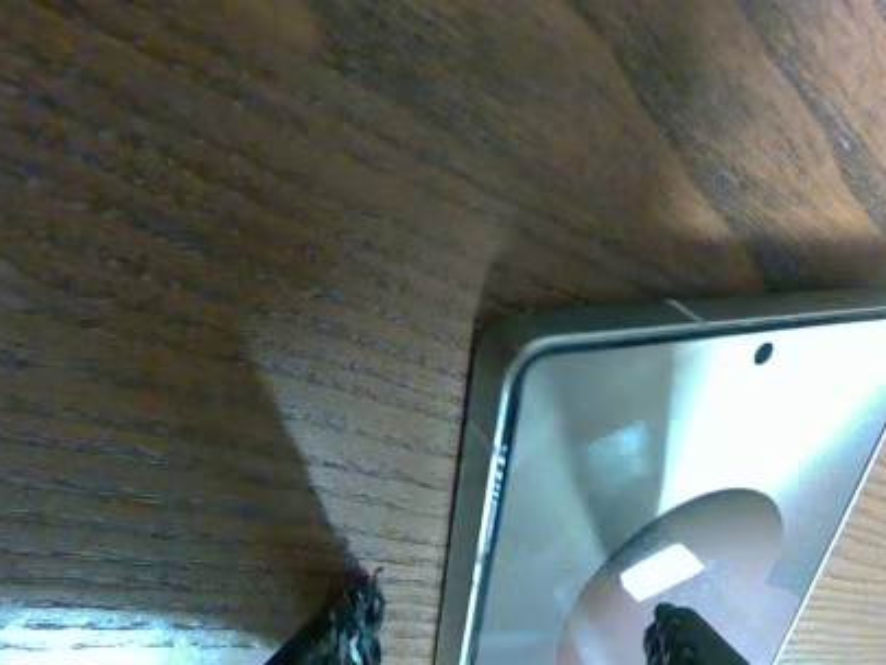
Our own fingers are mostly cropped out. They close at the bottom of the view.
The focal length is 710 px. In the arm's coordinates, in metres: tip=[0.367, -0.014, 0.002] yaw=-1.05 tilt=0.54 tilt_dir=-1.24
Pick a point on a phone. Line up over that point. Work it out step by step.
Phone: at (677, 418)
Going straight down, the gripper lands at: (500, 621)
Gap right in the image ≈ 0.025 m
Gap up in the image ≈ 0.027 m
Image right, in the arm's axes = (cos(yaw), sin(yaw)) = (cos(-1.05), sin(-1.05)) = (0.498, -0.867)
Image up, in the arm's axes = (-sin(yaw), cos(yaw)) = (0.867, 0.498)
Move = gap right × image right + gap up × image up = 0.025 × (0.498, -0.867) + 0.027 × (0.867, 0.498) = (0.036, -0.008) m
Target = tip + move = (0.367, -0.014) + (0.036, -0.008) = (0.403, -0.022) m
Length of the move = √(0.036² + (-0.008)²) = 0.037 m
Already lined up (within 0.02 m)? 0.037 ≥ 0.02, so no
